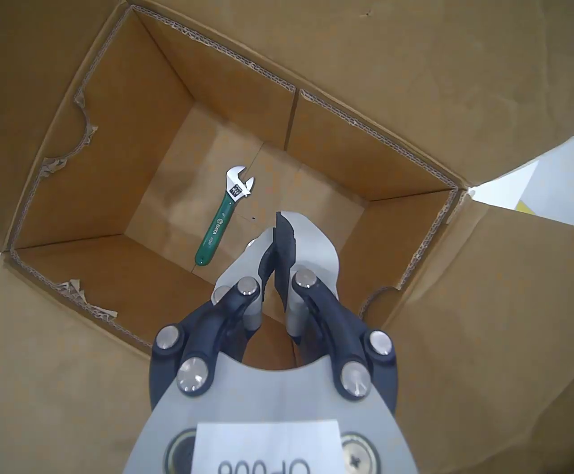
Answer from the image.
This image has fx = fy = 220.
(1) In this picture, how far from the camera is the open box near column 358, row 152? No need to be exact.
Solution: 20 centimeters
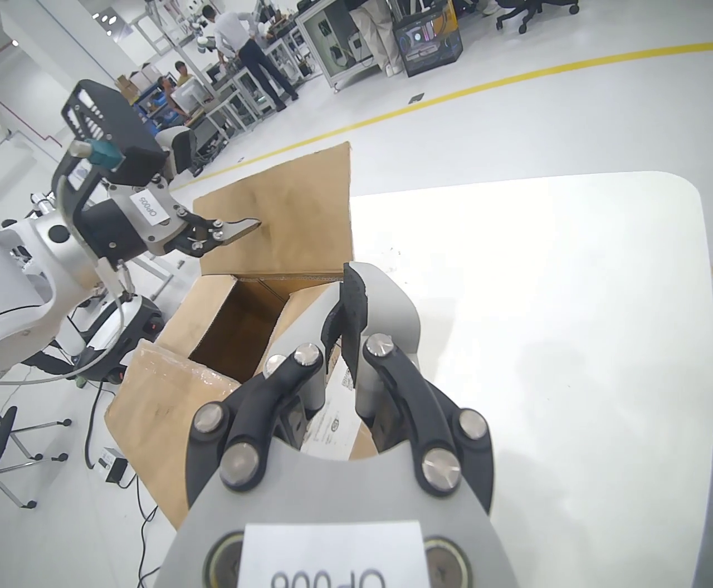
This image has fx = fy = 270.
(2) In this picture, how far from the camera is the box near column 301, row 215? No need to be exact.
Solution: 26 centimeters
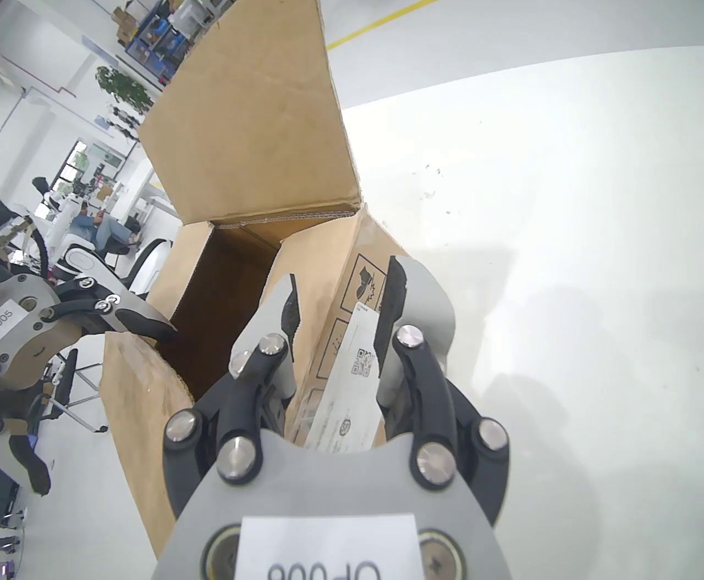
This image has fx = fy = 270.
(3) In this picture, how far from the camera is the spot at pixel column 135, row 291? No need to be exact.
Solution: 195 centimeters
